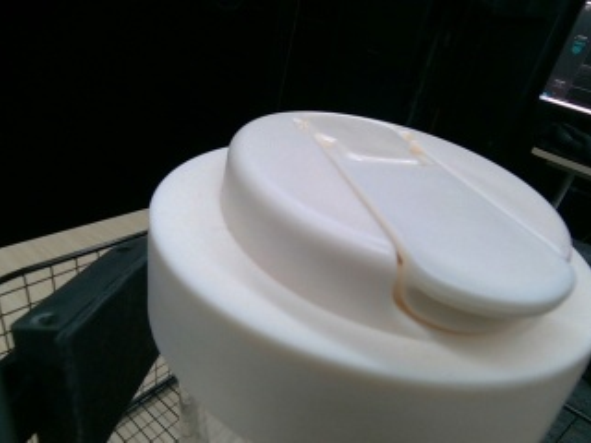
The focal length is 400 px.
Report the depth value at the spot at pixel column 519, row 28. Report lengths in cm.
122.1
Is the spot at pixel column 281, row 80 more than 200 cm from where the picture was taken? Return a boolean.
False
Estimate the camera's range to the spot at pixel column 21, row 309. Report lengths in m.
0.391
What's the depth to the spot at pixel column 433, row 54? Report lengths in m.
1.403
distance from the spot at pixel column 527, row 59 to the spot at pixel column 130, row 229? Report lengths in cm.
127.8
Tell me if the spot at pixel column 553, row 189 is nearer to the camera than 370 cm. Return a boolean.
True
